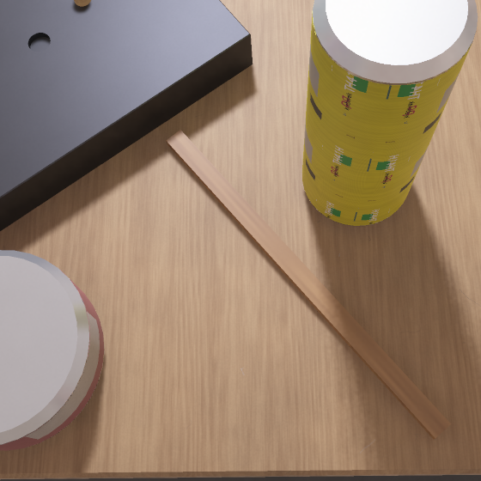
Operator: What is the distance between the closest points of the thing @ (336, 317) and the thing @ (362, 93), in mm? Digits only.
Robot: 23
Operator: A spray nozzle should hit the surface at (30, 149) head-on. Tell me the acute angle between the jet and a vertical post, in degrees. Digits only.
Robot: 0
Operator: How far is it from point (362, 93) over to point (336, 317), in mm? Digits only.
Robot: 126
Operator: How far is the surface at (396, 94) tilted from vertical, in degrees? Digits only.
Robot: 0
